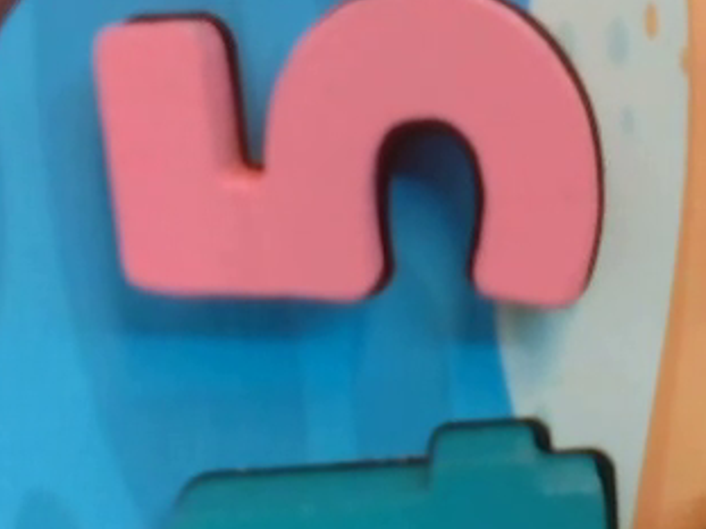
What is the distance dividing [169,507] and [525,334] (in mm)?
36

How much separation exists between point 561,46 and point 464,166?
0.51 inches

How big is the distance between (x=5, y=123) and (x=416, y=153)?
0.04 m

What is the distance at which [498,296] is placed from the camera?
0.372 ft

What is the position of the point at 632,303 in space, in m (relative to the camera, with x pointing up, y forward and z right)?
(-0.003, 0.118, 0.024)

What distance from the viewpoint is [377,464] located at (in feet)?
0.40

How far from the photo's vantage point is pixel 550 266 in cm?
11.2

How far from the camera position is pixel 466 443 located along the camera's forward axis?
0.12 m

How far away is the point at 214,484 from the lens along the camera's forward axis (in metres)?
0.12

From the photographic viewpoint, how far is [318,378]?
0.404 feet

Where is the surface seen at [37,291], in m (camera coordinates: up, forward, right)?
(-0.002, 0.125, -0.027)

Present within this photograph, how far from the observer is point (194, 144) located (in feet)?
0.37

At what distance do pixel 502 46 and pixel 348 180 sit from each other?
0.054ft

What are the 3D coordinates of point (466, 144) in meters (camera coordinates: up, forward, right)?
(0.010, 0.111, 0.009)

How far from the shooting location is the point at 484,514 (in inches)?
4.59

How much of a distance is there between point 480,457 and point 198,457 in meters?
0.03

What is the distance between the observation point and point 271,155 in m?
0.11

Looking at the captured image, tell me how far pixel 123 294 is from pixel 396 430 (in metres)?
0.03
